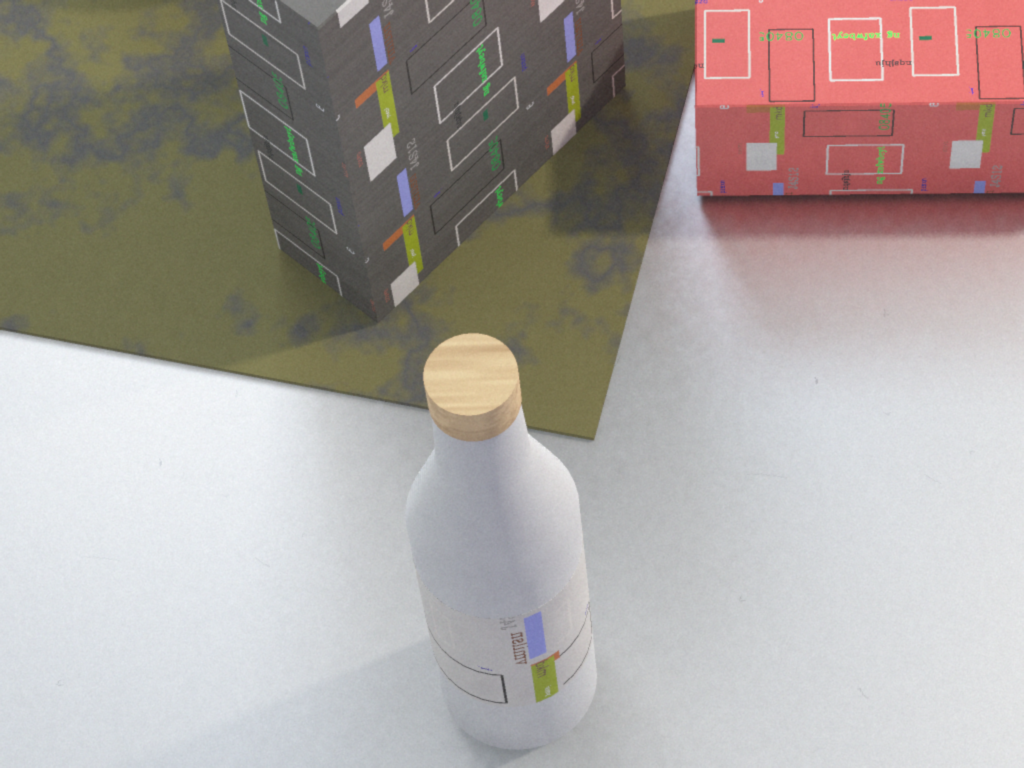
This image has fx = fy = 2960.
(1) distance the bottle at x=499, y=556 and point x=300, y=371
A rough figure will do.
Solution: 24 cm
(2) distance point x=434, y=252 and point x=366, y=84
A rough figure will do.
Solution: 14 cm
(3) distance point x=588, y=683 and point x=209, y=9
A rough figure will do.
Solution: 37 cm
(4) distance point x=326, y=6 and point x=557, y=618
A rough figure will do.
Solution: 23 cm
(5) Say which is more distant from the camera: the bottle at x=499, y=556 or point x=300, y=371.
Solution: Point x=300, y=371
